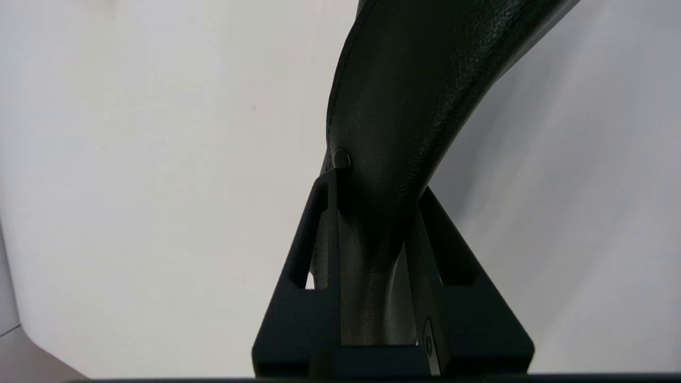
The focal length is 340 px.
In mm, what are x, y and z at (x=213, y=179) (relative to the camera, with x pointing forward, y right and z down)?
(248, -96, -12)

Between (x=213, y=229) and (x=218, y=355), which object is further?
(x=218, y=355)

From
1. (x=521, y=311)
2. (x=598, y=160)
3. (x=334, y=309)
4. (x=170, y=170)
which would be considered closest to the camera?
(x=334, y=309)

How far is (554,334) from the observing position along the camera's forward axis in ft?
0.652

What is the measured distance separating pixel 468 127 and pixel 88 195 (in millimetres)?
322

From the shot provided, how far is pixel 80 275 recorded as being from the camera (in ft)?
1.154

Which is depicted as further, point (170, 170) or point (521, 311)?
point (170, 170)

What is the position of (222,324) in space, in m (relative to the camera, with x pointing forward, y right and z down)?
(0.299, -0.108, 0.113)

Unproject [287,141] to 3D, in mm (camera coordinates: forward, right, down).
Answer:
(218, -37, -34)

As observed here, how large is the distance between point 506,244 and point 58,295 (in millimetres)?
460

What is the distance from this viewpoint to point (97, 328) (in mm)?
375

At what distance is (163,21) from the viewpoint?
8.66 inches

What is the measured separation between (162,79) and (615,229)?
287mm

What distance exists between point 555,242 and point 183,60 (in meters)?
0.250

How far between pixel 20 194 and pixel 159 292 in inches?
7.10

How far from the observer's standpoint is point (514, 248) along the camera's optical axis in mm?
191

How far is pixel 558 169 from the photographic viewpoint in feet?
0.558

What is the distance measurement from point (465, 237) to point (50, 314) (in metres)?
0.478

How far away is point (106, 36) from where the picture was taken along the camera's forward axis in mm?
239

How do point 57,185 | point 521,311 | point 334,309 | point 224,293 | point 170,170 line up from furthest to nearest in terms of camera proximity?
point 57,185
point 224,293
point 170,170
point 521,311
point 334,309

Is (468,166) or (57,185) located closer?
(468,166)

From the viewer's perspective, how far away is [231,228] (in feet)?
0.847

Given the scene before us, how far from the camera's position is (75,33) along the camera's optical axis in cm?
24.8
